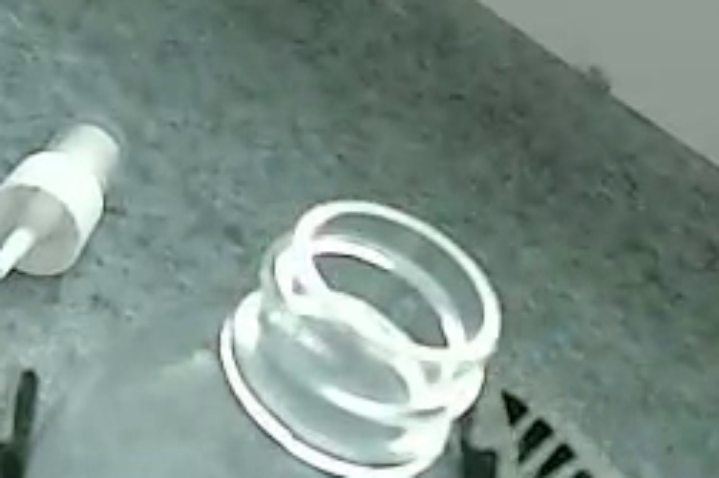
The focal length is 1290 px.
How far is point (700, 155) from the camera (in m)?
0.46
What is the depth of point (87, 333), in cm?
27.8
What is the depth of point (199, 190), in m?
0.33
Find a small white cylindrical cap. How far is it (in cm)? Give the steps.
Pixel: (55, 190)
Opposite edges: (22, 163), (89, 229)
Apparent span = √((89 − 22)² + (229 − 163)²) = 94 px
True span ≈ 2.1 cm
Distance from the camera = focal length × true span / apparent span = 1290 × 2.1 / 94 = 28.8 cm
